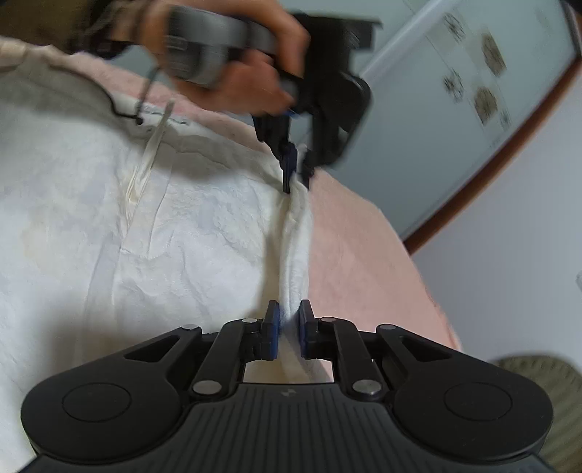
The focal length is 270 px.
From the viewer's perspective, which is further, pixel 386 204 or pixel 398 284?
pixel 386 204

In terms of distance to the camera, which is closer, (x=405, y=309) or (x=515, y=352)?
(x=405, y=309)

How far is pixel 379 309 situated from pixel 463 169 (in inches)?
44.55

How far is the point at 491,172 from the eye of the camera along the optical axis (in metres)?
1.06

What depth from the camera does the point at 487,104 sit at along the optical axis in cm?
83.7

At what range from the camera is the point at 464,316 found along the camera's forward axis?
1.04 metres

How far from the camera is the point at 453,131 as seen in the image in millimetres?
925

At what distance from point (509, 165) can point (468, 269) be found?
59.3cm

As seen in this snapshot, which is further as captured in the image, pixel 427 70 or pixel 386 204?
pixel 386 204

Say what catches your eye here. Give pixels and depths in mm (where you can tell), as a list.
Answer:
- ridge (295,233)
- drawstring (146,167)
- pink bed cover (357,251): 399 mm

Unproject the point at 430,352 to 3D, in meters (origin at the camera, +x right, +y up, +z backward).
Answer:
(0.042, -0.033, -0.072)

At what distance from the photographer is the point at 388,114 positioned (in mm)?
834

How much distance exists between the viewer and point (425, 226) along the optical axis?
1296mm

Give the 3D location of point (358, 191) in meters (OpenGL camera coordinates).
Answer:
(0.263, 0.223, -1.074)

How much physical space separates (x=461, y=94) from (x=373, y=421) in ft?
3.86

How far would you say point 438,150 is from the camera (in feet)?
3.24

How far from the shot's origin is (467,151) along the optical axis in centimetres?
101.8

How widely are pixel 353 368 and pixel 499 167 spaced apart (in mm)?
1470
